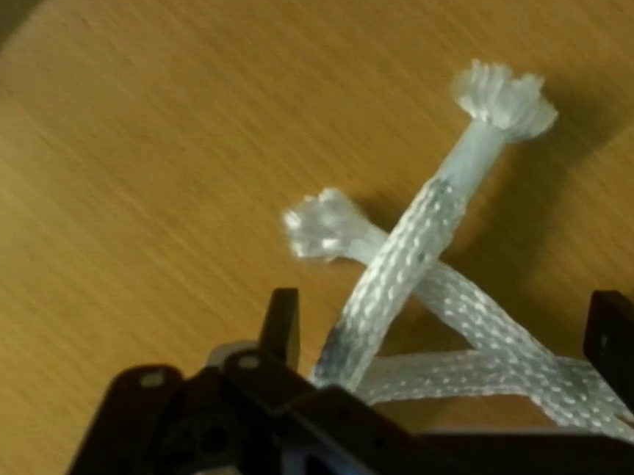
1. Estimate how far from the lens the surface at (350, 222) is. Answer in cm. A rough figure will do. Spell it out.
Sixteen centimetres
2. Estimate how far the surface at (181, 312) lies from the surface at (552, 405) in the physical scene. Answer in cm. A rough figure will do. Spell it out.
Twelve centimetres
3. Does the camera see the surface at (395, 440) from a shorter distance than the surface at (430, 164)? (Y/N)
Y
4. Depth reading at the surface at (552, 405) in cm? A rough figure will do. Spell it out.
Sixteen centimetres
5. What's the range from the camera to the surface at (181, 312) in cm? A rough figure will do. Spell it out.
Eighteen centimetres
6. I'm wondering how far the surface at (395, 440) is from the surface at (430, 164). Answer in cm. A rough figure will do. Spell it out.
Ten centimetres
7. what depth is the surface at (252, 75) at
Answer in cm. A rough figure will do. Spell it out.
Sixteen centimetres
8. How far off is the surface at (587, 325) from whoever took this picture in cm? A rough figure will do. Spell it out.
Sixteen centimetres
